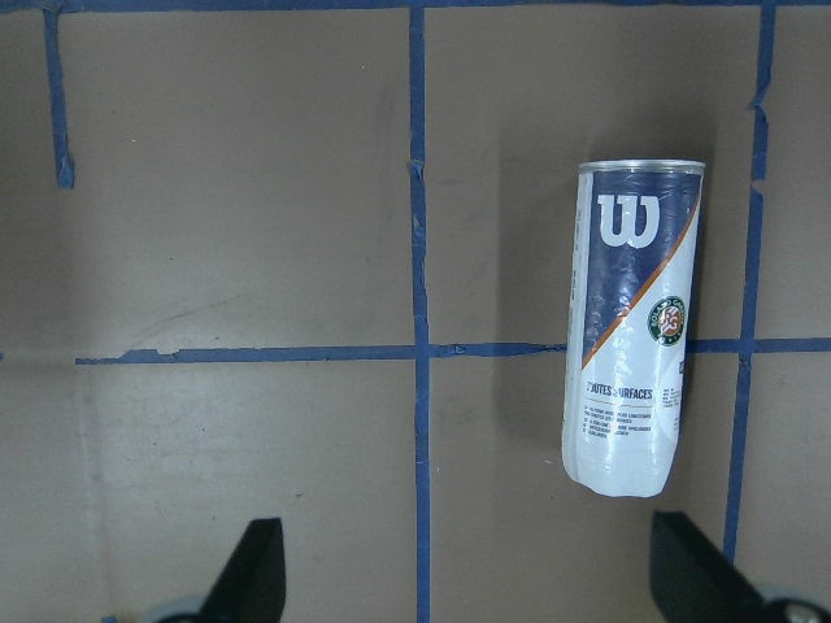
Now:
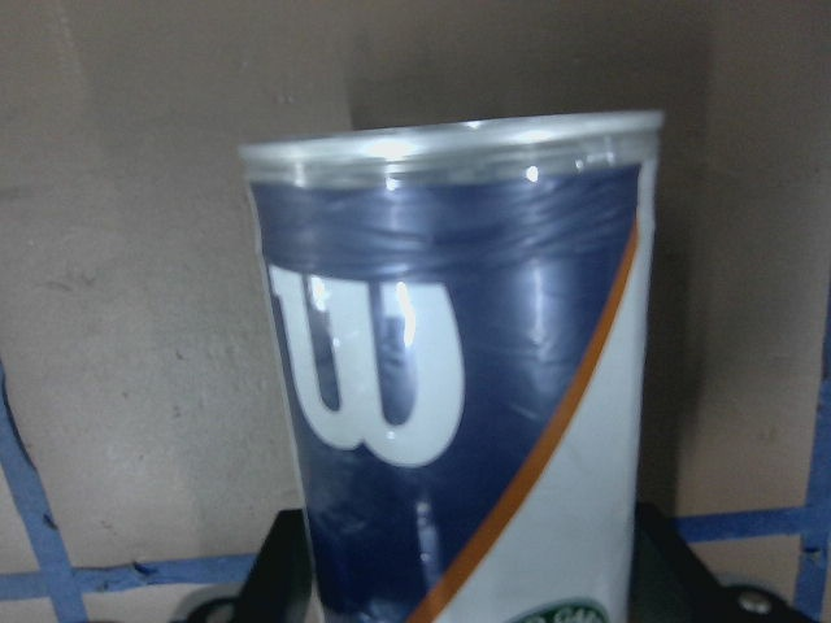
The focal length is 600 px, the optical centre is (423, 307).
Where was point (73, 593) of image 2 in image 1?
[426, 357]
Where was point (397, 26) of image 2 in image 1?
[597, 135]
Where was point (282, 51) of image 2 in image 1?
[556, 140]
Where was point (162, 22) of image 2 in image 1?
[517, 127]
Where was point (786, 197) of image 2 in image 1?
[731, 206]
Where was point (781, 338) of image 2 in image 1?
[729, 262]
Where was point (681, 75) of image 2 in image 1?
[693, 159]
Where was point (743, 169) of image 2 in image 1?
[715, 194]
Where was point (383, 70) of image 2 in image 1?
[590, 149]
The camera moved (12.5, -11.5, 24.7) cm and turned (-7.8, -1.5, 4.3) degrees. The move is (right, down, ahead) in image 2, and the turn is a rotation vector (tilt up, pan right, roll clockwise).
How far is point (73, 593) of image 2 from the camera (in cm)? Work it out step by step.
Same point in image 1: (426, 357)
Lens distortion: small
Without the rotation = (426, 357) rotated by (7.8, 1.5, -4.3) degrees = (442, 274)
Shift in x = 442 - 73 = 369 px
Pixels from centre = 442 - 423 = 19 px
Depth = (focal length × move right - pixels from centre × move ahead) / shift = (600 × 12.5 - 19 × 24.7) / 369 = (7500 - 469.3) / 369 = 7030.7 / 369 = 19.1 cm
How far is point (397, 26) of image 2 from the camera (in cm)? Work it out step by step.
Same point in image 1: (597, 135)
Lens distortion: small
Without the rotation = (597, 135) rotated by (7.8, 1.5, -4.3) degrees = (606, 26)
Shift in x = 606 - 397 = 209 px
Pixels from centre = 606 - 423 = 183 px
Depth = (focal length × move right - pixels from centre × move ahead) / shift = (600 × 12.5 - 183 × 24.7) / 209 = (7500 - 4520.1) / 209 = 2979.9 / 209 = 14.3 cm
